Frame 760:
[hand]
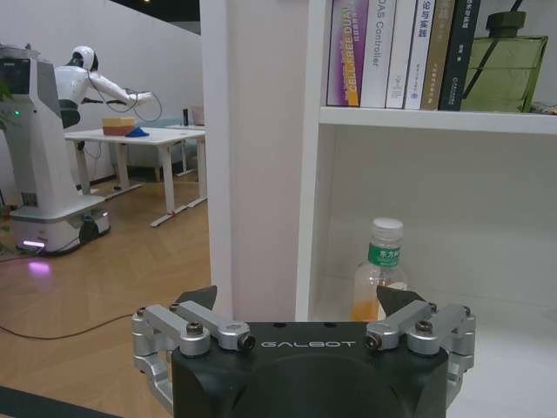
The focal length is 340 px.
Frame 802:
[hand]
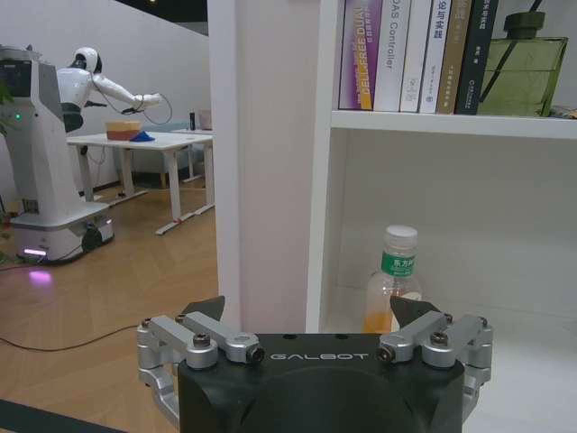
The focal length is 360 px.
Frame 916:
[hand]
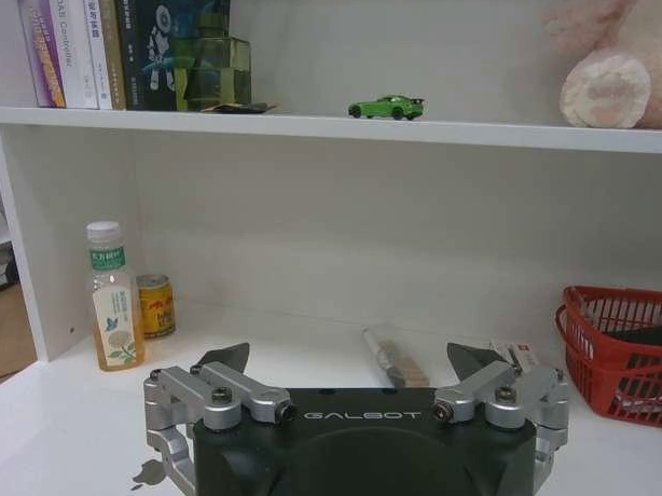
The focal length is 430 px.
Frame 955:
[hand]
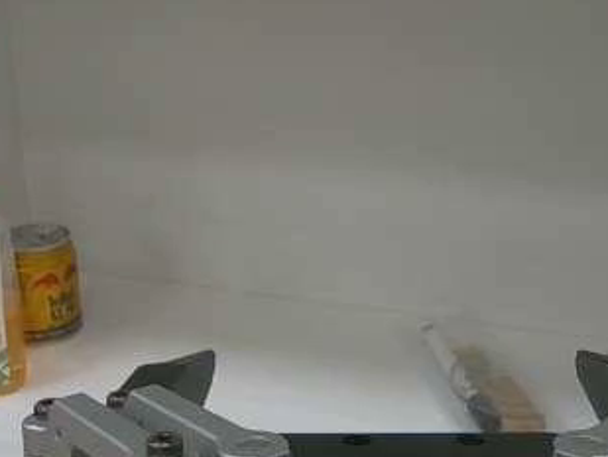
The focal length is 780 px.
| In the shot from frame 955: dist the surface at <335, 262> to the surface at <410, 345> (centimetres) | 11 |
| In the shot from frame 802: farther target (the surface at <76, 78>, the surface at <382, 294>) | surface at <76, 78> |
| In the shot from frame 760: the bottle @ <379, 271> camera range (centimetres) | 45 |
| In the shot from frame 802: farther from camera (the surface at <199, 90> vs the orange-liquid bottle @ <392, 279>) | surface at <199, 90> |
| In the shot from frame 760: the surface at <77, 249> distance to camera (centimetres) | 246 |
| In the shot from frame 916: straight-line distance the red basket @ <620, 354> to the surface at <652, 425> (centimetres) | 11 |
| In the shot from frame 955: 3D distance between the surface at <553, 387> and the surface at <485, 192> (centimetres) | 18 |
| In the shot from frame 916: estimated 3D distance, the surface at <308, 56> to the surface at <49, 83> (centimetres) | 35 |
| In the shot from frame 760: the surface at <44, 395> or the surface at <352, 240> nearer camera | surface at <352, 240> |
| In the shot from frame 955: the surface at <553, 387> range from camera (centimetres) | 63 |
